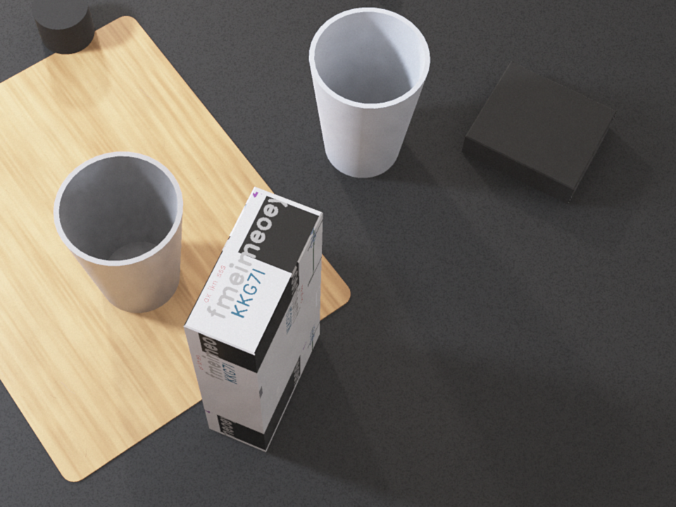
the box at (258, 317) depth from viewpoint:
56.9 cm.
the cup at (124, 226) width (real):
7.0 cm.
